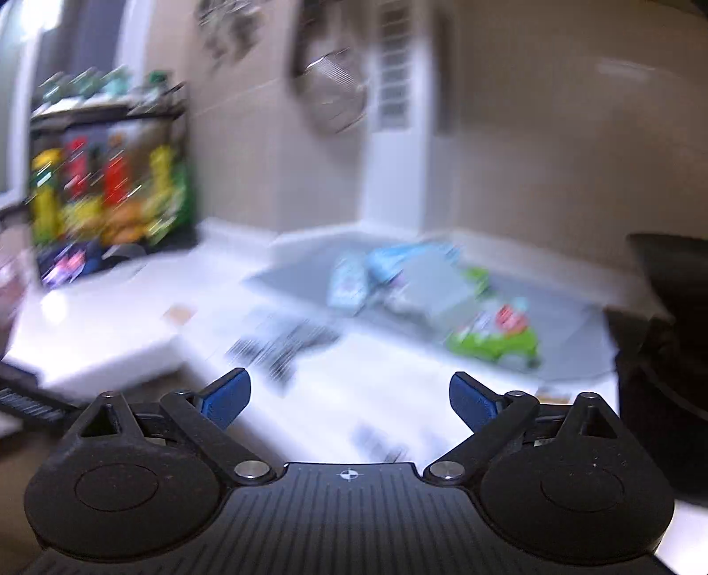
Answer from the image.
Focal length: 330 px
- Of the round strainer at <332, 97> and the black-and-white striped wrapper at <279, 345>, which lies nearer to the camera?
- That's the black-and-white striped wrapper.
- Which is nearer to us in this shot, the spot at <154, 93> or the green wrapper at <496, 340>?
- It's the green wrapper at <496, 340>.
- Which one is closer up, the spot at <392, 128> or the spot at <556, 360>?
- The closer one is the spot at <556, 360>.
